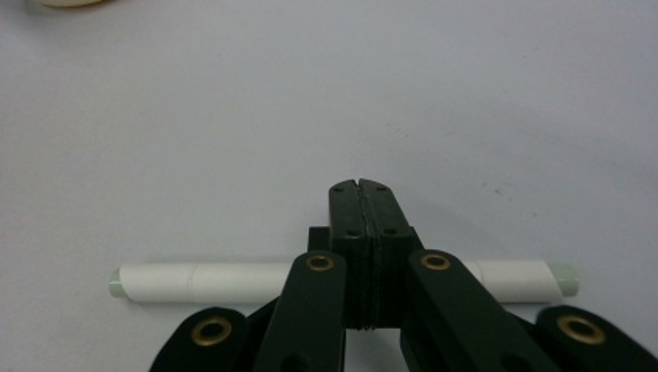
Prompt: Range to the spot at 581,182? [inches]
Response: 5.0 in

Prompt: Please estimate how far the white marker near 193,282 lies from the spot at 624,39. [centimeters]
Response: 22.3 cm

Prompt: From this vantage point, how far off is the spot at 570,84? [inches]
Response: 6.0 in

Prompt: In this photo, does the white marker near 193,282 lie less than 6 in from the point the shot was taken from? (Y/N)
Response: Y

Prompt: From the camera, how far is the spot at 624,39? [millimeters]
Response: 164 mm

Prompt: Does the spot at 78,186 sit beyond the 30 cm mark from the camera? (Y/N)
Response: N

